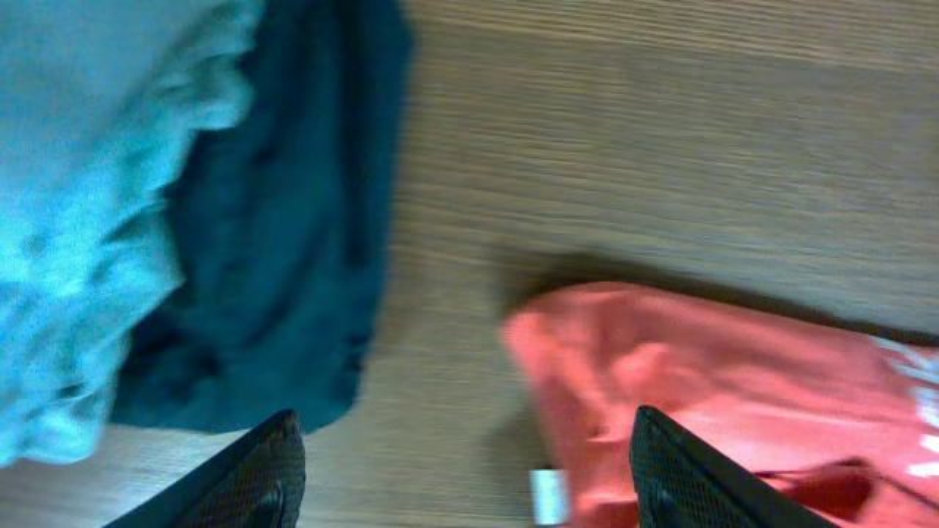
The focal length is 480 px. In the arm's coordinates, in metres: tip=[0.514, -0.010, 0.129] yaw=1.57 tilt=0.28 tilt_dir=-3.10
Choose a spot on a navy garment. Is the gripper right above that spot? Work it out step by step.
Navy garment: at (253, 343)
Where the gripper would land: (472, 286)
Offset right in the picture ≈ -0.085 m
Offset up in the picture ≈ -0.014 m
Picture right, in the arm's axes = (cos(yaw), sin(yaw)) = (cos(1.57), sin(1.57)) = (0.001, 1.000)
Picture up, in the arm's axes = (-sin(yaw), cos(yaw)) = (-1.000, 0.001)
Move = offset right × picture right + offset up × picture up = -0.085 × (0.001, 1.000) + (-0.014) × (-1.000, 0.001) = (0.014, -0.085) m
Goal = tip + move = (0.514, -0.010) + (0.014, -0.085) = (0.528, -0.095) m
Length of the move = √(0.014² + (-0.085)²) = 0.086 m
Lined up (within 0.02 m)? 0.086 ≥ 0.02, so no
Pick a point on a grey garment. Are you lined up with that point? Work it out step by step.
Grey garment: at (90, 273)
Where the gripper would land: (472, 286)
Offset right in the picture ≈ -0.129 m
Offset up in the picture ≈ 0.018 m
Picture right, in the arm's axes = (cos(yaw), sin(yaw)) = (cos(1.57), sin(1.57)) = (0.001, 1.000)
Picture up, in the arm's axes = (-sin(yaw), cos(yaw)) = (-1.000, 0.001)
Move = offset right × picture right + offset up × picture up = -0.129 × (0.001, 1.000) + 0.018 × (-1.000, 0.001) = (-0.018, -0.129) m
Goal = tip + move = (0.514, -0.010) + (-0.018, -0.129) = (0.496, -0.139) m
Length of the move = √((-0.018)² + (-0.129)²) = 0.130 m
Lined up (within 0.02 m)? 0.130 ≥ 0.02, so no
